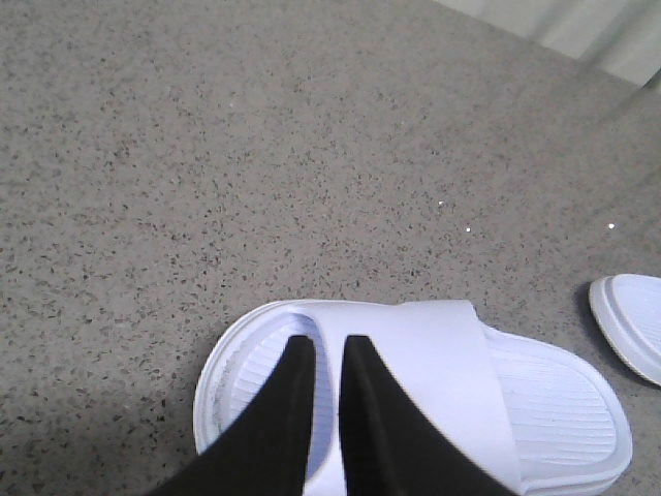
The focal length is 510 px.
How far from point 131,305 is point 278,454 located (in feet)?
0.60

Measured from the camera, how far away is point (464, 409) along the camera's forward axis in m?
0.21

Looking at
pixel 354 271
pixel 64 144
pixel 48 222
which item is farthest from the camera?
pixel 354 271

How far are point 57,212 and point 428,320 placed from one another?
18.2cm

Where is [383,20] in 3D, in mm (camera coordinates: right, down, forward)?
(51, -202, 500)

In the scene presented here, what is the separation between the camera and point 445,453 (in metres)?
0.07

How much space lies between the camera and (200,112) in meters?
0.32

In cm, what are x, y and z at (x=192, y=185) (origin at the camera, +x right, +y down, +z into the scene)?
(-7.8, -2.4, 28.6)

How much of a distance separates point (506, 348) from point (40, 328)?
218 mm

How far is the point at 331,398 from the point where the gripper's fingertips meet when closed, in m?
0.10

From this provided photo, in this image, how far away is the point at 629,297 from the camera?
363mm

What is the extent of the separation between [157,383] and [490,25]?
1.838 feet

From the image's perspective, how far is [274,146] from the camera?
1.090 feet

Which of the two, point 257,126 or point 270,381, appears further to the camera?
point 257,126

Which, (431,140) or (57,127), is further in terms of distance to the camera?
(431,140)

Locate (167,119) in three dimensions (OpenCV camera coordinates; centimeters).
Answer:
(-9.8, -6.5, 30.6)

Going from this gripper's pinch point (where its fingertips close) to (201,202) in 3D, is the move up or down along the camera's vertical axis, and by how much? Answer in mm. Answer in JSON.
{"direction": "up", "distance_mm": 47}

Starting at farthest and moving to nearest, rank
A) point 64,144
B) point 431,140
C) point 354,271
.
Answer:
point 431,140
point 354,271
point 64,144

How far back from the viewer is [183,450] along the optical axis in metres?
0.21

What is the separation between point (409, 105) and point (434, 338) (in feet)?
0.83

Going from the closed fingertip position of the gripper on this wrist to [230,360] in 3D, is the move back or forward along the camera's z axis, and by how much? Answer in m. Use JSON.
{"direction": "forward", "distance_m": 0.090}

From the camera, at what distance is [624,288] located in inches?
14.41

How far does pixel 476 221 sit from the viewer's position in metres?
0.38

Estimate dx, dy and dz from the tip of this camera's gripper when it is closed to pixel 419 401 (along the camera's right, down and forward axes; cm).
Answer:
(3.7, 3.8, 9.2)

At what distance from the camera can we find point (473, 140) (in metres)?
0.44

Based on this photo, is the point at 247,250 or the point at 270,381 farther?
the point at 247,250

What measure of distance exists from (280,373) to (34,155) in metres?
0.22
